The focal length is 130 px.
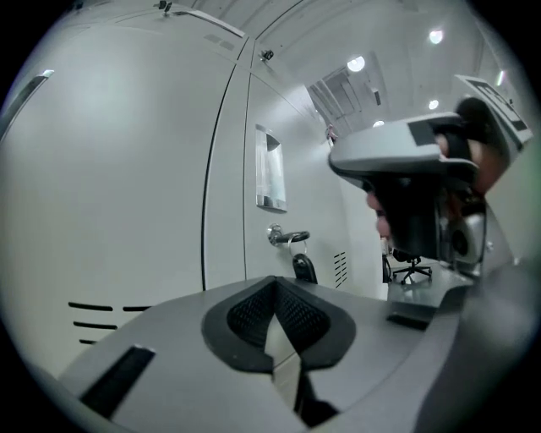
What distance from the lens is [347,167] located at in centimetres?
8.6

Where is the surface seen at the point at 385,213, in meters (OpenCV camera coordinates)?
(0.091, -0.002, 0.083)

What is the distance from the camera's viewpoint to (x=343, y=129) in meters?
4.088

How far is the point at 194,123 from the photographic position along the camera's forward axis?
3.19 inches

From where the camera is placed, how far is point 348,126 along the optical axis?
12.874ft

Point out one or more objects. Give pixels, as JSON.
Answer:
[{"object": "recessed handle", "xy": [268, 169]}, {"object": "office chair", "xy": [412, 270]}]

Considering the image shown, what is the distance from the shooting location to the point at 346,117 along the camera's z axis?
3.566 metres

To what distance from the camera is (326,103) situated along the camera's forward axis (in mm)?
3074

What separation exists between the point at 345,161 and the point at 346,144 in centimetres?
1.2

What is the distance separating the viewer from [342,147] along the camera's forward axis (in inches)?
3.03

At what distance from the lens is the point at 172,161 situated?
0.068m

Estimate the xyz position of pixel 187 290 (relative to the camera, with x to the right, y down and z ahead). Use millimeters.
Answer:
(-63, 56, 76)
